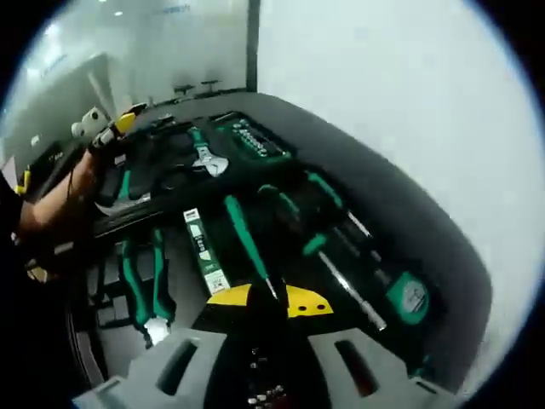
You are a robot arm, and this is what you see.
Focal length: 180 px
what is distance of the green screwdriver seen at (247, 243) to the camera
Report lengths in inches. Format: JSON
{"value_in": 6.6}

Pixel (147, 273) is how far from the camera, in inches? Format: JSON
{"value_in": 5.2}

How far into the scene is pixel (356, 279), counting from the camera, in inches? Format: JSON
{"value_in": 5.6}

As seen in the photo, which lies farther from the camera: pixel (301, 93) or pixel (243, 60)? Format: JSON
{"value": "pixel (243, 60)"}

How far does the camera sit from pixel (400, 302), in inches? Format: JSON
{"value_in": 4.6}

Let me know the depth of pixel (244, 164). Report lengths in inches. Format: JSON
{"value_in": 9.9}

Find the depth of pixel (331, 112). Report lengths in inches. Format: JSON
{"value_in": 20.0}

what is distance between pixel (243, 60) and pixel (147, 273)
Report lengths in inches. Format: JSON
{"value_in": 40.8}

